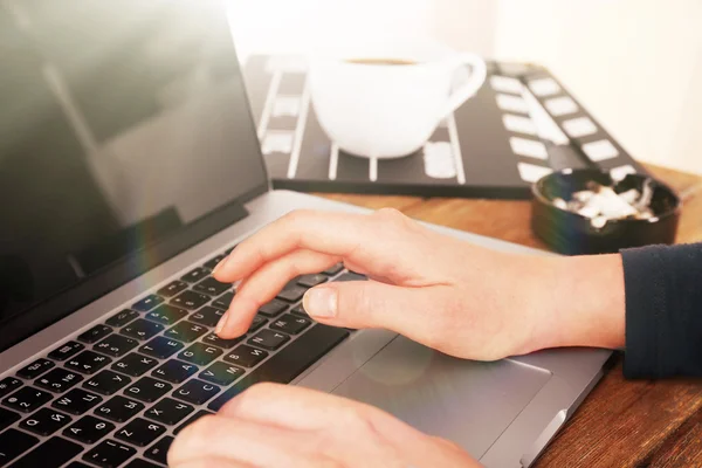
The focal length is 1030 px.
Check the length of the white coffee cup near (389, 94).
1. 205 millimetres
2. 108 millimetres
2.
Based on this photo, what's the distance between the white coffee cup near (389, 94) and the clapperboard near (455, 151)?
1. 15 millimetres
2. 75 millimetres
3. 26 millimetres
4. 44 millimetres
2.
